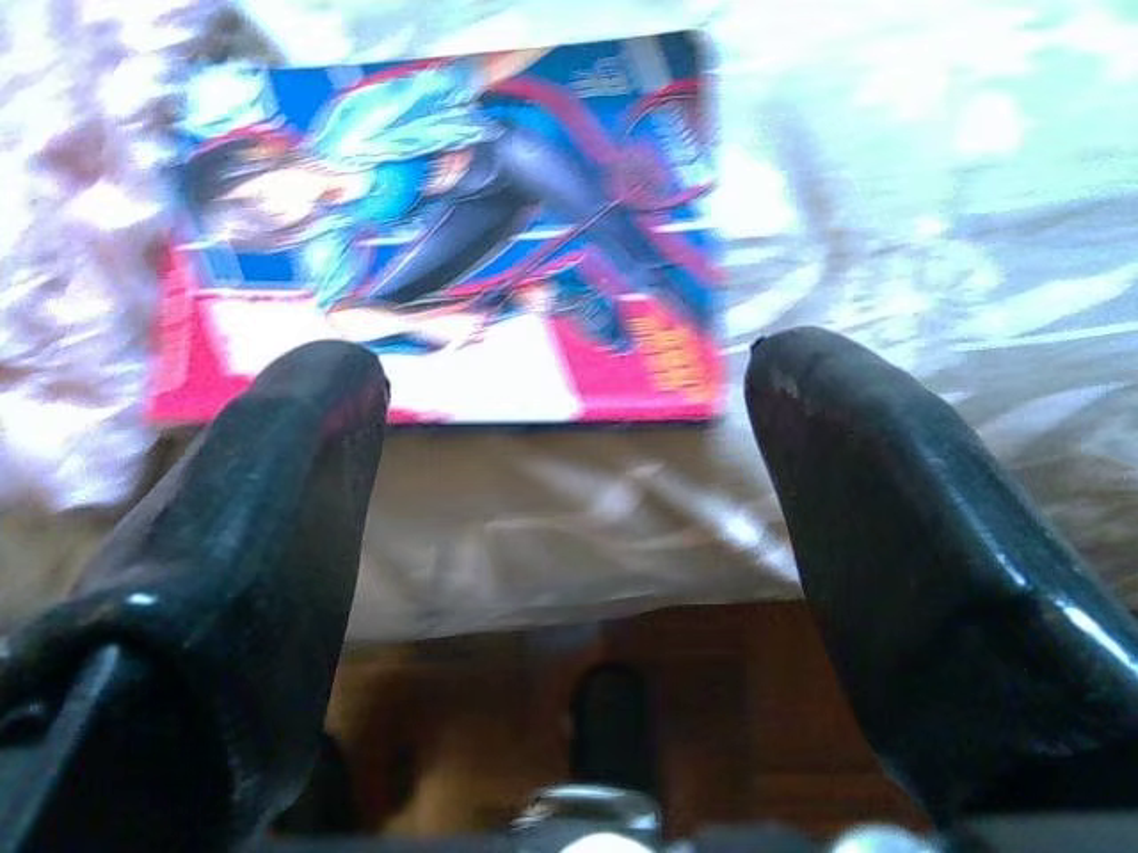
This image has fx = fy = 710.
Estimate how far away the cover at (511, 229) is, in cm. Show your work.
Real size ~ 20.2 cm
Edges: (174, 234), (707, 227)
Size in pixels = sqrt((707 - 174)**2 + (234 - 227)**2) = 533 px
Depth = focal length * real size / size in pixels = 710 * 20.2 / 533 = 26.9 cm
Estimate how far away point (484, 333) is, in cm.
26.1
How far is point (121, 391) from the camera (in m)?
0.260
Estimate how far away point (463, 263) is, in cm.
26.5
